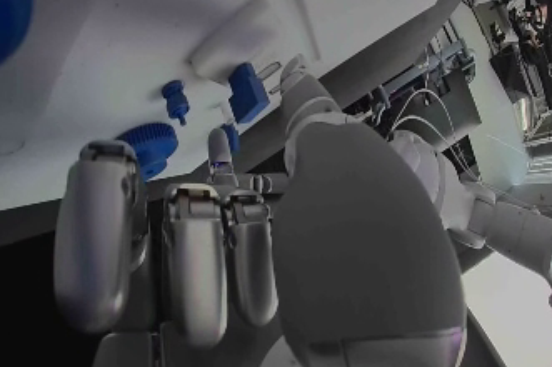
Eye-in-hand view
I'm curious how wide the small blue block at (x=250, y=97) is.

2.1 cm

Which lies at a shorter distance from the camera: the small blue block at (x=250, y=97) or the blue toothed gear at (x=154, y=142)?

the small blue block

